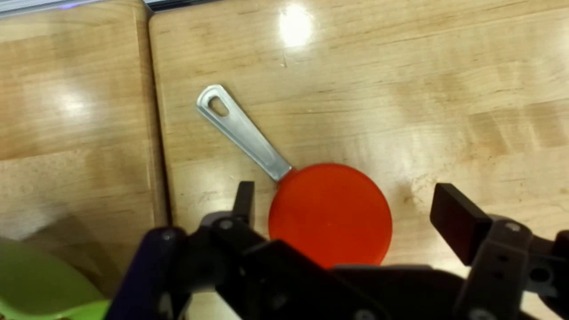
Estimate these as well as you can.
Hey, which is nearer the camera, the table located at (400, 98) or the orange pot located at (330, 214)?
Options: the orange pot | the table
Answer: the orange pot
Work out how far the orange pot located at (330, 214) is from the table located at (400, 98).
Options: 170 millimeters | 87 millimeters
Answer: 87 millimeters
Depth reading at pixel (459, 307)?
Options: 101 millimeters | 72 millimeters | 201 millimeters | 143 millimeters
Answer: 72 millimeters
